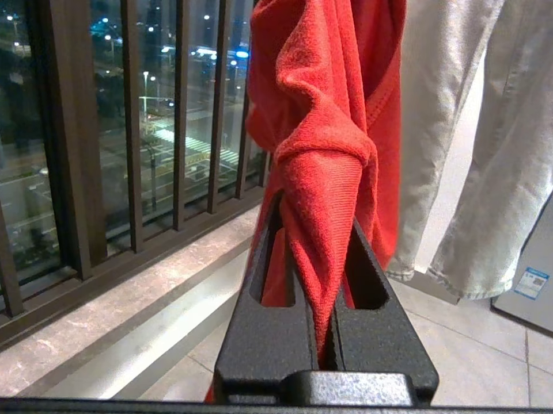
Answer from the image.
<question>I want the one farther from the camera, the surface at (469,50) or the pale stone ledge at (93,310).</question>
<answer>the pale stone ledge at (93,310)</answer>
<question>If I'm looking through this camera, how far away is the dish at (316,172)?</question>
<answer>dish not found</answer>
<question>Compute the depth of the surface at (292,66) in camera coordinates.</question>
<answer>roughly 10.5cm</answer>
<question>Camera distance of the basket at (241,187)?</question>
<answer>not in view</answer>
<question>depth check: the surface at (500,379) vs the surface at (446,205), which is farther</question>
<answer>the surface at (500,379)</answer>
